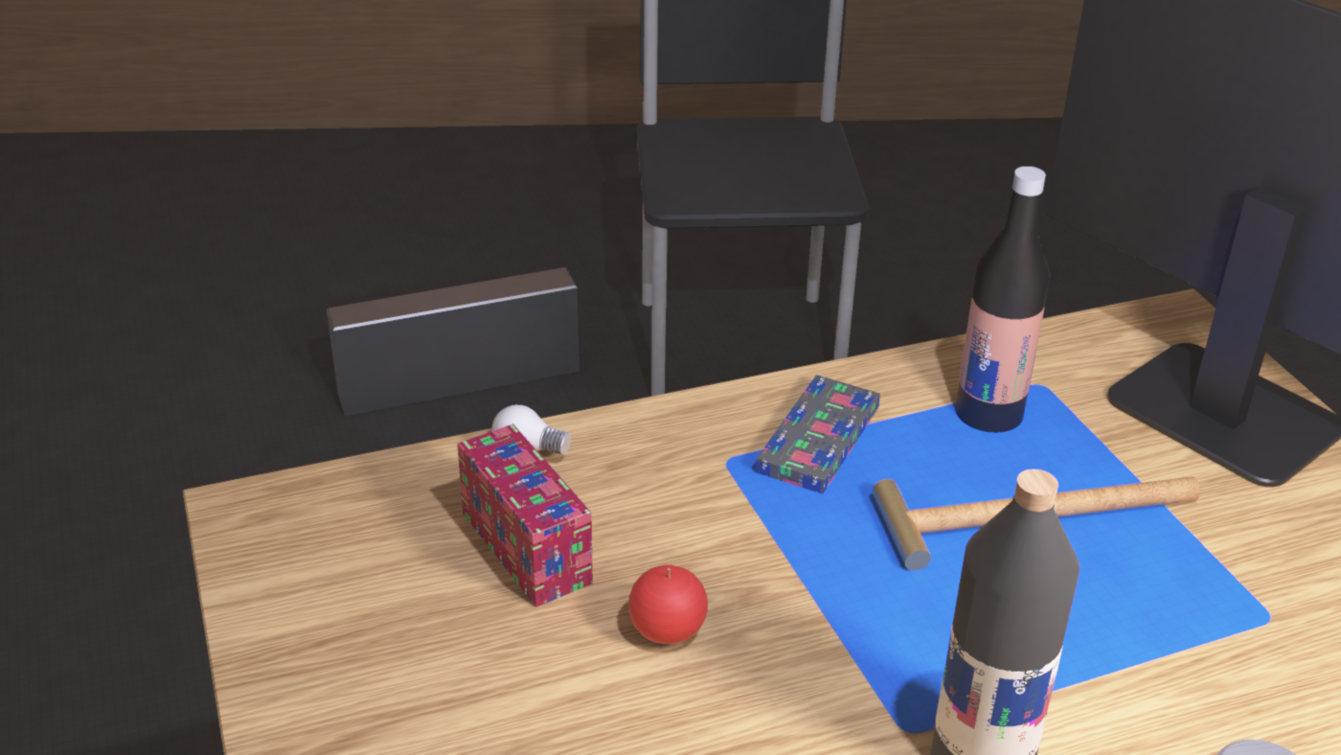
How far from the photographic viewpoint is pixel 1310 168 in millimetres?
1545

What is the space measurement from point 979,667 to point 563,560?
424 mm

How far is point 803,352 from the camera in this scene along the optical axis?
3435 mm

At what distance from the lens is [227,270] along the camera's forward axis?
3666 mm

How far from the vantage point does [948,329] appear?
351.7 centimetres

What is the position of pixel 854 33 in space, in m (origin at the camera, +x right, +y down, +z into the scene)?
(0.496, -0.926, 4.191)

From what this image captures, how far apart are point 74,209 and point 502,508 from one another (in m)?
2.801

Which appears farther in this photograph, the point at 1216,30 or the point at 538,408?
the point at 538,408

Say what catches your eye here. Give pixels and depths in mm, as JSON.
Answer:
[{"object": "bottle", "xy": [1008, 628], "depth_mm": 1191}]

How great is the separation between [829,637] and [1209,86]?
0.688 meters

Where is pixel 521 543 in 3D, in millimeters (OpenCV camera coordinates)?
(-140, 156, 1461)

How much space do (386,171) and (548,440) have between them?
101.39 inches

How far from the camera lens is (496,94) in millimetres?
4229

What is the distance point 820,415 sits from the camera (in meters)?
1.698

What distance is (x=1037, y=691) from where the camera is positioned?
123.7 centimetres

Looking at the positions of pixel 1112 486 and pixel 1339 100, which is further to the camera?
pixel 1112 486

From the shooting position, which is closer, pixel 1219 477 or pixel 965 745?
pixel 965 745

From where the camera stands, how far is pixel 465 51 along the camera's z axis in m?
4.150
